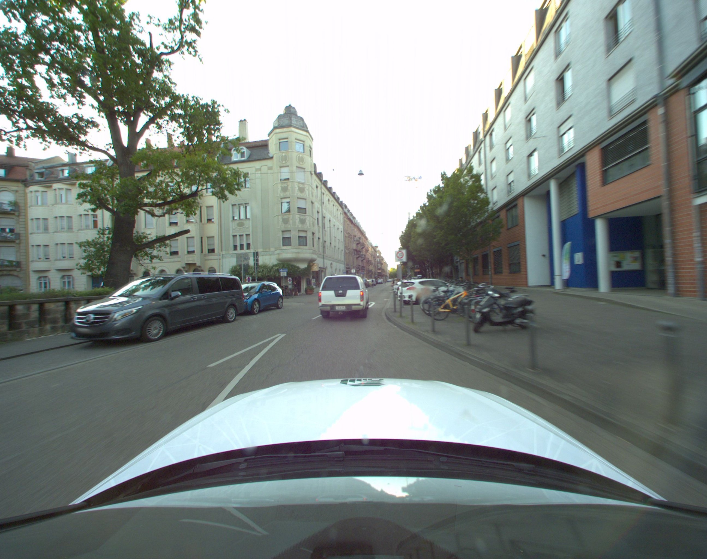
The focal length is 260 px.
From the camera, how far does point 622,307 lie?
8651mm

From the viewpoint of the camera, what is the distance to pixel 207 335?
7838mm

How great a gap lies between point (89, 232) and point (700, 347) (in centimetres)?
4983

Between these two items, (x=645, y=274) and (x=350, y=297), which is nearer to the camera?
(x=350, y=297)

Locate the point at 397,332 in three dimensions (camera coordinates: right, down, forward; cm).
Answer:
(113, 155, 767)

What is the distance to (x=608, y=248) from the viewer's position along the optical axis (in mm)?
12670

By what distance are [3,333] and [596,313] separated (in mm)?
16693

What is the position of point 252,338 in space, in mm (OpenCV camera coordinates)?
(-2900, 1627, 7246)

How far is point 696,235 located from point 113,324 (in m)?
17.0

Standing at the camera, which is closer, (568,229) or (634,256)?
(634,256)

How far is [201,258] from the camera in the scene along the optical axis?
3145 centimetres

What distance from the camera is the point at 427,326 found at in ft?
25.4

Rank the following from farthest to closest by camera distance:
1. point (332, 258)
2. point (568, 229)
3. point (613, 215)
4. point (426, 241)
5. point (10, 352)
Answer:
point (332, 258) → point (426, 241) → point (568, 229) → point (613, 215) → point (10, 352)

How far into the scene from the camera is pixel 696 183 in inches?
322

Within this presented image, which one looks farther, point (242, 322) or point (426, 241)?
point (426, 241)

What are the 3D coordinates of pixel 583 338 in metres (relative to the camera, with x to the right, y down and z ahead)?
(4.49, 1.19, 5.27)

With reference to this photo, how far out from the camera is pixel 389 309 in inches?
504

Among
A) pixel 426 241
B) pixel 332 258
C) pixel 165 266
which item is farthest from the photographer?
pixel 332 258

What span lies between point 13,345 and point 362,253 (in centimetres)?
7417

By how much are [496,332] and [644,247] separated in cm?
1352

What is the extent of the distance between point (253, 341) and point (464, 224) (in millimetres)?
18467

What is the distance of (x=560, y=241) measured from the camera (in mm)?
16245

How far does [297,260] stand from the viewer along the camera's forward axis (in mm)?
29679
